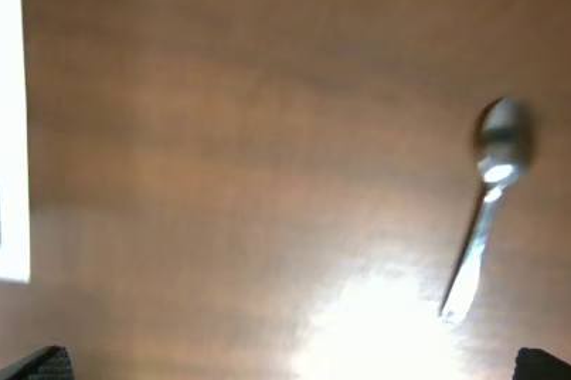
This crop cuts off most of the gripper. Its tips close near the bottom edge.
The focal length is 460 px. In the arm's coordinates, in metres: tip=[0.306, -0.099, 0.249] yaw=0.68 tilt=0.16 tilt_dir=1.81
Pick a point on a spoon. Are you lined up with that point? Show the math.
Spoon: pixel (505, 132)
Going straight down, the gripper lands at: (266, 150)
Gap right in the image ≈ 0.179 m
Gap up in the image ≈ 0.015 m
Image right, in the arm's axes = (cos(yaw), sin(yaw)) = (cos(0.68), sin(0.68)) = (0.778, 0.629)
Image up, in the arm's axes = (-sin(yaw), cos(yaw)) = (-0.629, 0.778)
Move = gap right * image right + gap up * image up = 0.179 * (0.778, 0.629) + 0.015 * (-0.629, 0.778) = (0.130, 0.124) m
Target = tip + move = (0.306, -0.099) + (0.130, 0.124) = (0.436, 0.025) m
Distance to move = sqrt(0.130^2 + 0.124^2) = 0.180 m
Lined up (within 0.02 m)? 0.180 >= 0.02, so no
